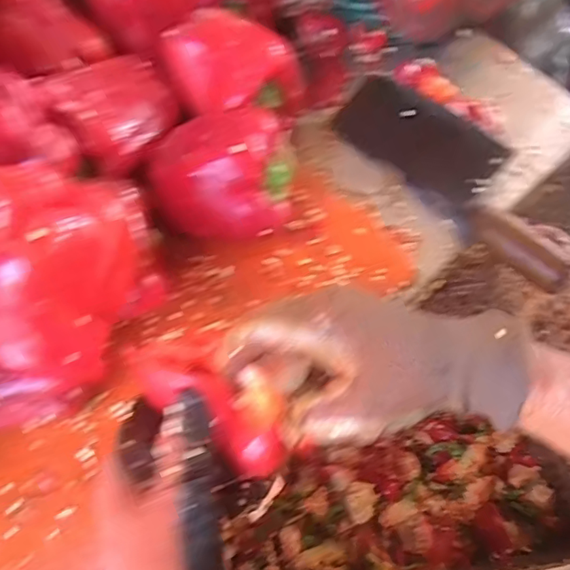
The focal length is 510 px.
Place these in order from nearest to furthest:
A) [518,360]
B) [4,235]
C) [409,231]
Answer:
[518,360] < [4,235] < [409,231]

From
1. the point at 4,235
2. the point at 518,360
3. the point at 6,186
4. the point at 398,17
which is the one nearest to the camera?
the point at 518,360

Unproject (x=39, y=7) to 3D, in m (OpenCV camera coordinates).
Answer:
(-0.169, -0.191, 0.456)

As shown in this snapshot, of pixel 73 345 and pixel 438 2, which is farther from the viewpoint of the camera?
pixel 438 2

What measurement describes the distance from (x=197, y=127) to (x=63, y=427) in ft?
0.755

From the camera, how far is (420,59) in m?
0.498

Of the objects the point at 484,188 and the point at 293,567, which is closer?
the point at 484,188

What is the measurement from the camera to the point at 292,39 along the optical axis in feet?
1.659

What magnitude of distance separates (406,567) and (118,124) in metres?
0.522

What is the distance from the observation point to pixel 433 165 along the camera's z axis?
17.21 inches

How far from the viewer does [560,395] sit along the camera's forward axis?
0.223 meters

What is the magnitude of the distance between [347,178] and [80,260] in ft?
0.781

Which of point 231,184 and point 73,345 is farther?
point 231,184

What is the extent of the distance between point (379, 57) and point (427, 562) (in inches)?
20.86

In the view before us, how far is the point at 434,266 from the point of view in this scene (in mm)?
398

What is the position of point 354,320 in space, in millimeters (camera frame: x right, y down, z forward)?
(34, 18, 247)

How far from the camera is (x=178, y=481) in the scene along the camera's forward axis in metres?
0.237

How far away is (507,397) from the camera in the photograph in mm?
231

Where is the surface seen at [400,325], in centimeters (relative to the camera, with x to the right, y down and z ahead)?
(5.7, 2.0, 24.5)

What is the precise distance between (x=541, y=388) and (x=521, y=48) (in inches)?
21.99

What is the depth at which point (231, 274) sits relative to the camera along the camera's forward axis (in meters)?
0.405

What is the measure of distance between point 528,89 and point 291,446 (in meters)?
0.402

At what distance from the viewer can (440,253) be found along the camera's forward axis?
0.402 meters
